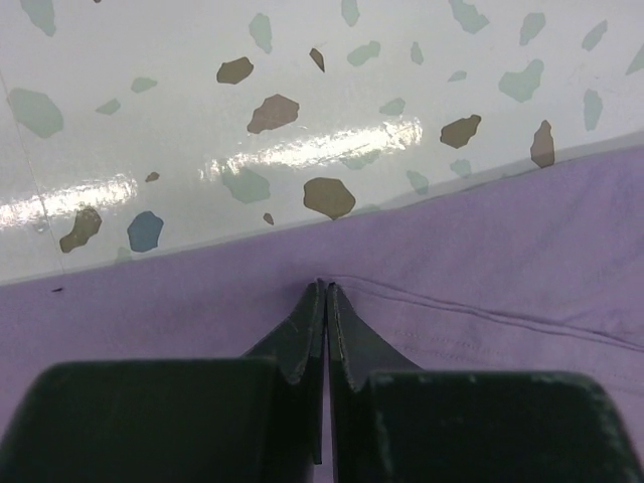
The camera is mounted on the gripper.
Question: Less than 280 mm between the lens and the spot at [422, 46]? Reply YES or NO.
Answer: YES.

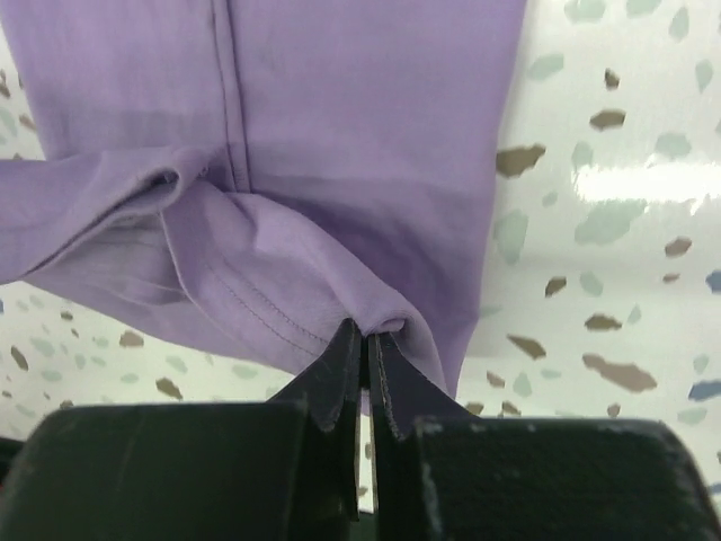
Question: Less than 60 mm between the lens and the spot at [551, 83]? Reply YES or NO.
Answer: NO.

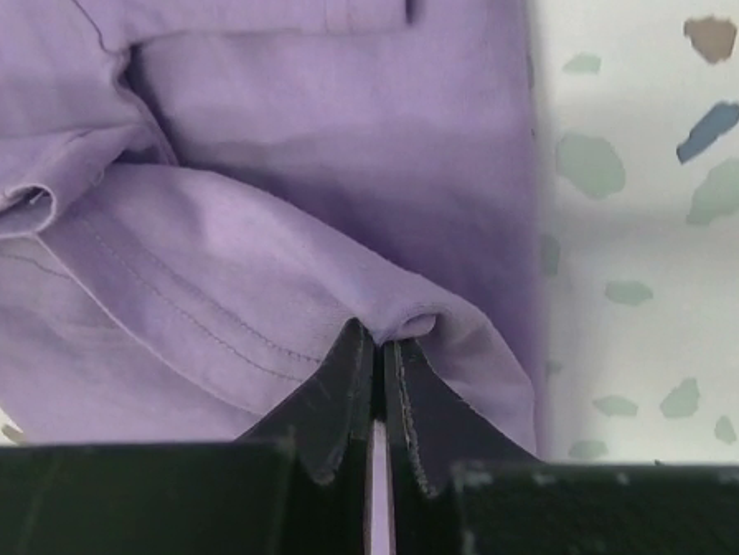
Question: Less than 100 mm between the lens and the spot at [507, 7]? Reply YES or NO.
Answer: NO.

